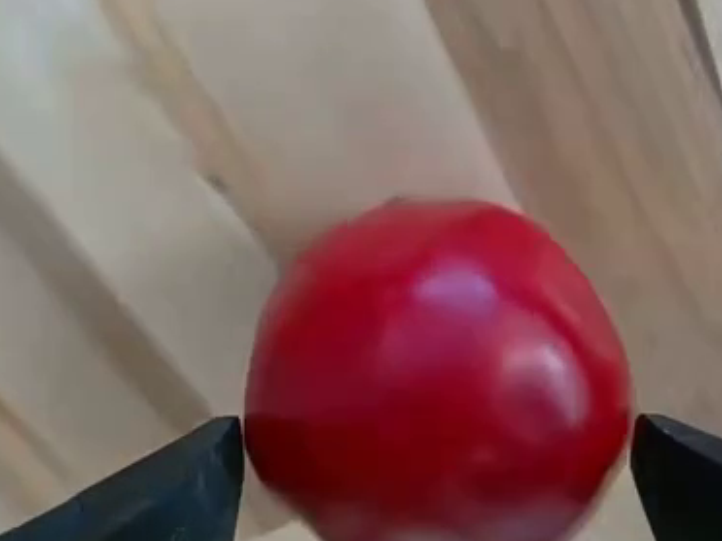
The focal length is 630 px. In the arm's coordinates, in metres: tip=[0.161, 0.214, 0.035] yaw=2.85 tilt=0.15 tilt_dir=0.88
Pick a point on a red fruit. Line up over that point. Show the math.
Red fruit: at (437, 392)
Spot straight below the gripper: (451, 442)
Gap right in the image: about -0.003 m
Gap up in the image: about 0.017 m
Image right, in the arm's axes = (cos(yaw), sin(yaw)) = (cos(2.85), sin(2.85)) = (-0.958, 0.287)
Image up, in the arm's axes = (-sin(yaw), cos(yaw)) = (-0.287, -0.958)
Move = gap right * image right + gap up * image up = -0.003 * (-0.958, 0.287) + 0.017 * (-0.287, -0.958) = (-0.002, -0.017) m
Target = tip + move = (0.161, 0.214) + (-0.002, -0.017) = (0.159, 0.197) m
Distance to move = sqrt((-0.002)^2 + (-0.017)^2) = 0.017 m
Already lined up (within 0.02 m)? 0.017 < 0.02, so yes
